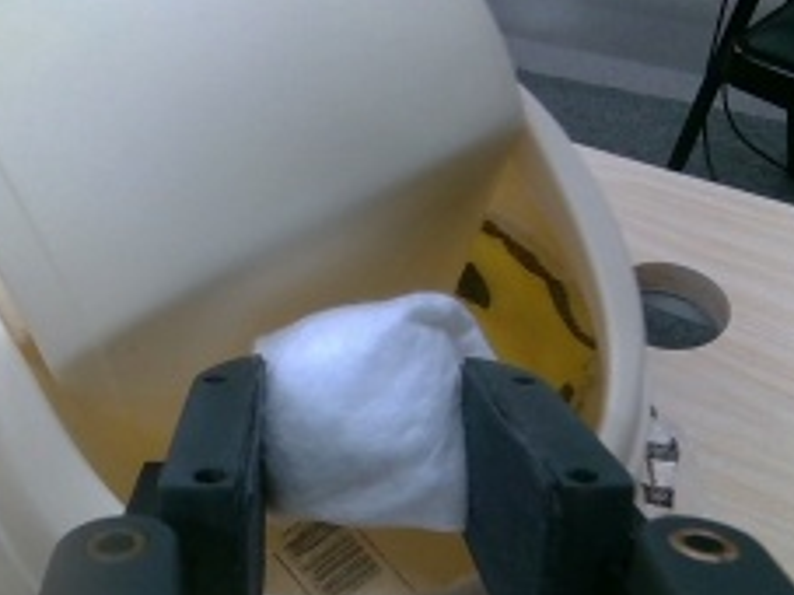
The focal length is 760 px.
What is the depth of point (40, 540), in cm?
11.4
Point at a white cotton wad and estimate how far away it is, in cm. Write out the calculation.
Position in the image: (362, 421)
Edges: (374, 302), (374, 523)
Size in pixels = 523 - 302 = 221 px
Real size: about 3.0 cm
Depth = focal length * real size / size in pixels = 760 * 3.0 / 221 = 10.3 cm
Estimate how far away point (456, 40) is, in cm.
11.8
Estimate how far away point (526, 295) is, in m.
0.18
